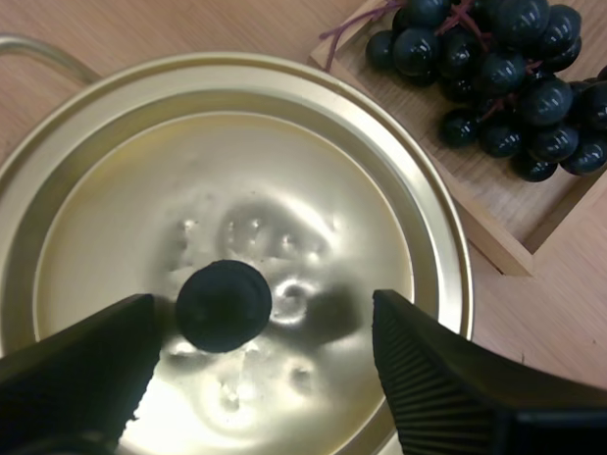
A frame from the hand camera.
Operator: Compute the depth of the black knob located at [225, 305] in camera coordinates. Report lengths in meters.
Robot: 0.11m.
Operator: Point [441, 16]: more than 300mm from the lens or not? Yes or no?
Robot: No.
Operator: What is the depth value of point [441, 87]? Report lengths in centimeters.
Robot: 20cm.
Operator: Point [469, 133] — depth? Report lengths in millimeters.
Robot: 192mm.
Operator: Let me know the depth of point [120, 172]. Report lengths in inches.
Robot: 5in.
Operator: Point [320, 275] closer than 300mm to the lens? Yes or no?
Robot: Yes.
